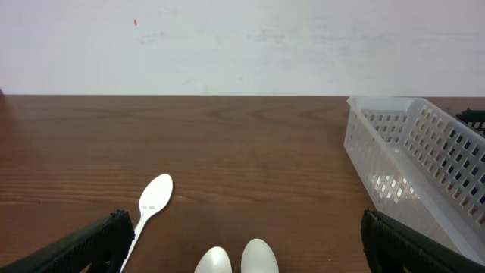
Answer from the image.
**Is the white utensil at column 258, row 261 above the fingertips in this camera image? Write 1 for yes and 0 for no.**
0.

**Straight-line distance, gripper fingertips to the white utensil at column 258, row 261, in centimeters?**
18.2 cm.

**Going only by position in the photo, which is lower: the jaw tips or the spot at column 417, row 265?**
The spot at column 417, row 265.

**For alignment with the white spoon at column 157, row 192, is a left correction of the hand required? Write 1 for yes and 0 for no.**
1

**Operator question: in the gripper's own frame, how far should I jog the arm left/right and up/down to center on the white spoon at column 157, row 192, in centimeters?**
11.3 cm left; 13.5 cm down.

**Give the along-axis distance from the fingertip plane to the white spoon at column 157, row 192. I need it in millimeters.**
185 mm.

